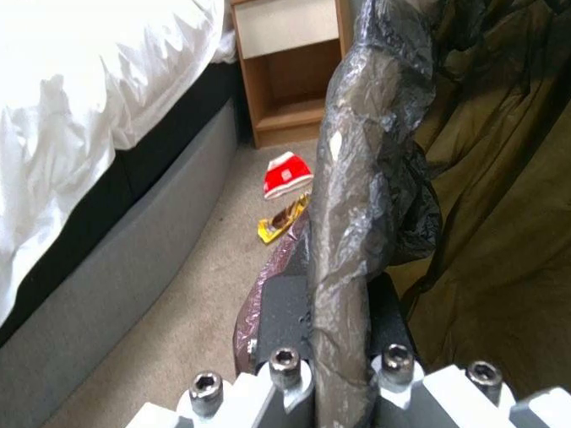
Query: Relative to the camera, is the spot at pixel [166, 109] nearer than the spot at pixel [209, 197]?
Result: Yes
Query: Please report the distance between the lens and the spot at pixel [163, 165]. Give it in mm. No need to be exact.
Result: 986 millimetres, roughly.
Query: Depth reading at the spot at pixel [95, 203] in mm? No need to be exact.
Result: It's roughly 793 millimetres from the lens.
Query: Depth to the spot at pixel [214, 226], please. Give it in mm. No need to be exact.
Result: The depth is 1071 millimetres.
Query: distance camera the spot at pixel [271, 46]
Give it in mm. No need to be exact.
Result: It's about 1357 millimetres away.
Query: Is the gap between the camera and the spot at pixel [293, 136] smaller than 700 millimetres?
Result: No
Query: What is the Euclidean distance between the spot at pixel [95, 203] and the spot at pixel [293, 136] in mm? No need to be exact.
Result: I get 774 millimetres.
